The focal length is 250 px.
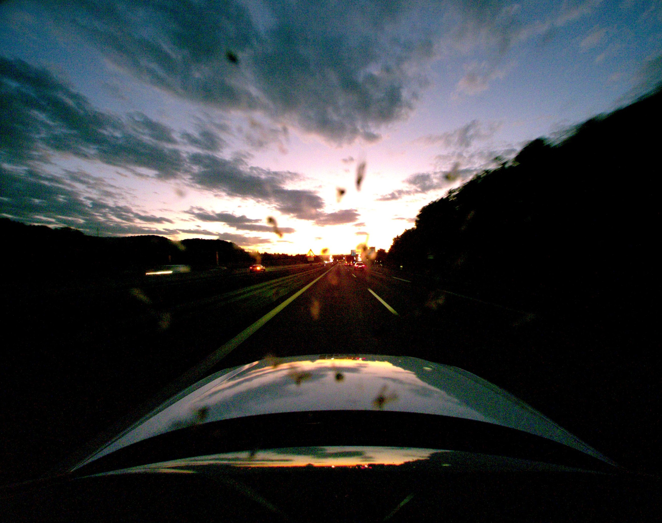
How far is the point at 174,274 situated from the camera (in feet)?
104

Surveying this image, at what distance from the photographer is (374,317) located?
264 inches

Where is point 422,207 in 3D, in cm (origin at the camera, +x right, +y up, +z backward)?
(2091, 1242, -5973)

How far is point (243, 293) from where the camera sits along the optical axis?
26.2 feet

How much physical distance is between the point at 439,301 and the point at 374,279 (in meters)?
11.7

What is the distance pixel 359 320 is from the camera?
633 cm

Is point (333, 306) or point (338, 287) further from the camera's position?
point (338, 287)

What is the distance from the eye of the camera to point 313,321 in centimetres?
625

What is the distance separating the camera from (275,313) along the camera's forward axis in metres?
7.31

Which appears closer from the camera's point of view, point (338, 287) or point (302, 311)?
point (302, 311)

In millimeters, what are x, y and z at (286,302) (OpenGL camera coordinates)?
(-1879, -1599, -9470)

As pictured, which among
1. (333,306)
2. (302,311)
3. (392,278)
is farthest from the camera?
(392,278)

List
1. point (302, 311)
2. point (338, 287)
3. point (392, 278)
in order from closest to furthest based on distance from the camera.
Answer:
point (302, 311)
point (338, 287)
point (392, 278)

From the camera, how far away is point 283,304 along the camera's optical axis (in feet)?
29.3

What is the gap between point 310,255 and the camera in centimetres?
3022

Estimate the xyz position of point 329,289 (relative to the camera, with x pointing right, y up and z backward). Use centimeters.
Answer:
(-32, -160, -1357)

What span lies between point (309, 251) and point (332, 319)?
946 inches

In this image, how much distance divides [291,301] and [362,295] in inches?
130

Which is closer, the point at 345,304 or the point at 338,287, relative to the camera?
the point at 345,304

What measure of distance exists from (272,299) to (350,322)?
4.87 meters

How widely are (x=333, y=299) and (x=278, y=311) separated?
9.61 feet

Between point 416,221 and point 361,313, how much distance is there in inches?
2237

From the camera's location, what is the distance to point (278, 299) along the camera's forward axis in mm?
10118
